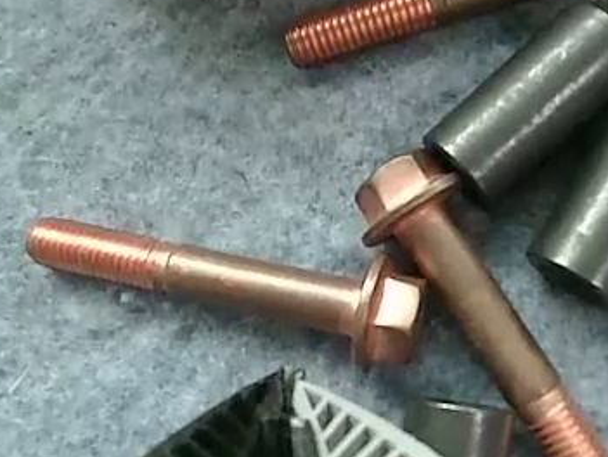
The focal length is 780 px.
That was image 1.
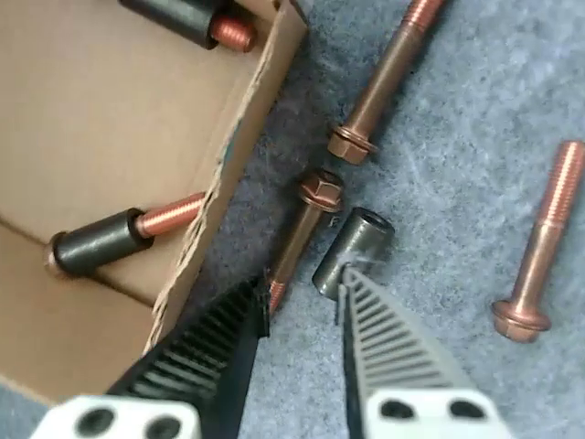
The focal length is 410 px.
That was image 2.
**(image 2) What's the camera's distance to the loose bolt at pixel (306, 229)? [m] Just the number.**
0.157

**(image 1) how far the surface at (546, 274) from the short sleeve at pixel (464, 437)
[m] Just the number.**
0.033

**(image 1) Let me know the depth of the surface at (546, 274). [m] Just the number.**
0.133

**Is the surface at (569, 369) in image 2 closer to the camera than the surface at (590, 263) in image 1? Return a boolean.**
False

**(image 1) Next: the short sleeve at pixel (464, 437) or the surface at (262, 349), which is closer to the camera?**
short sleeve at pixel (464, 437)

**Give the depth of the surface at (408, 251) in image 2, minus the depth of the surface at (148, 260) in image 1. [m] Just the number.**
0.024

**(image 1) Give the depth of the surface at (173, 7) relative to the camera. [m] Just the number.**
0.156

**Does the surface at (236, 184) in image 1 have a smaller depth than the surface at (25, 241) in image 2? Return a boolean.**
True

